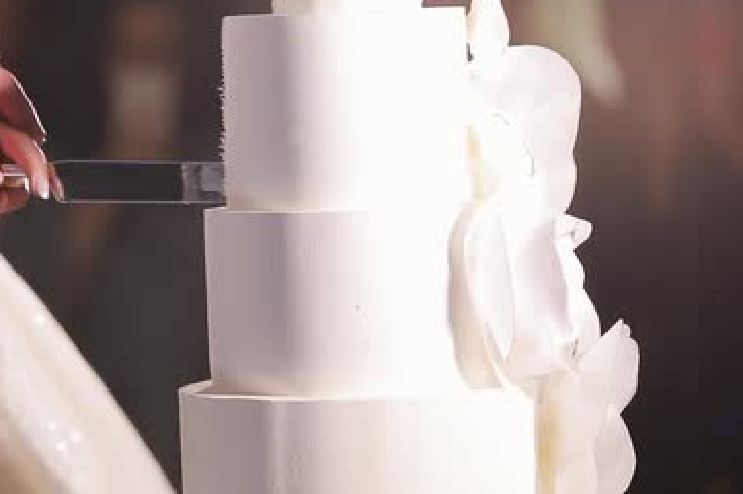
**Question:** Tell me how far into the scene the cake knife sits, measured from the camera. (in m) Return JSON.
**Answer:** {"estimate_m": 1.98}

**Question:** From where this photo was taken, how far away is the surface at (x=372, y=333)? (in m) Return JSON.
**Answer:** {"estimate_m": 1.78}

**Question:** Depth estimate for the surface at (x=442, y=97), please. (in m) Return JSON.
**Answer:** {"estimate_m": 1.82}

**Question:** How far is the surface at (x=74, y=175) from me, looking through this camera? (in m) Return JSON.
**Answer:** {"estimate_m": 2.00}

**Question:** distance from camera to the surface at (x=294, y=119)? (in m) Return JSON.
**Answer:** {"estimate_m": 1.81}

